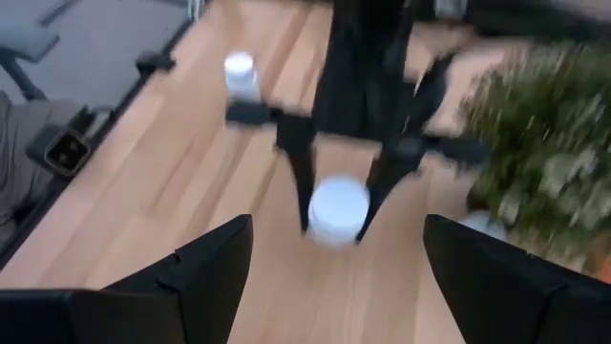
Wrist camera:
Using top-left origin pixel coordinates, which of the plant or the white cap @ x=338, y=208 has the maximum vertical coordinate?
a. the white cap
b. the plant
a
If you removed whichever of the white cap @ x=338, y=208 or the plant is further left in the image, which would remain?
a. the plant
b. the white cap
a
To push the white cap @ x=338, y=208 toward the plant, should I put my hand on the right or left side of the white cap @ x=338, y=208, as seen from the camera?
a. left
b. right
a
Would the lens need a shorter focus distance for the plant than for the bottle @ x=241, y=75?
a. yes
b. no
a
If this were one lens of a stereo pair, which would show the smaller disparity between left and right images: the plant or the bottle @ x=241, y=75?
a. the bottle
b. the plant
a
